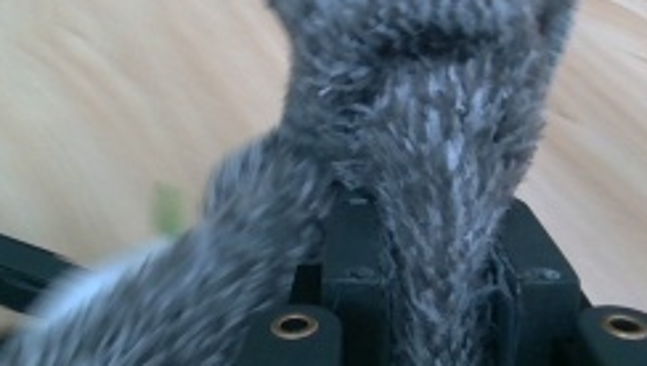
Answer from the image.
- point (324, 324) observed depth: 7.0 cm
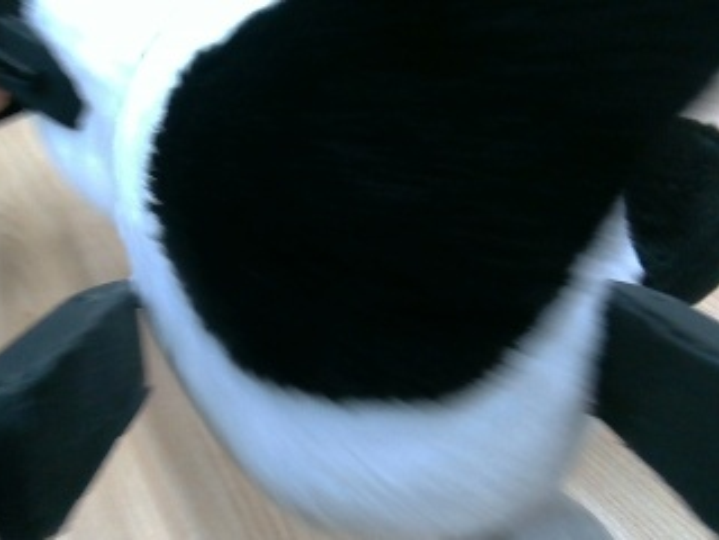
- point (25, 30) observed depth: 14.7 cm
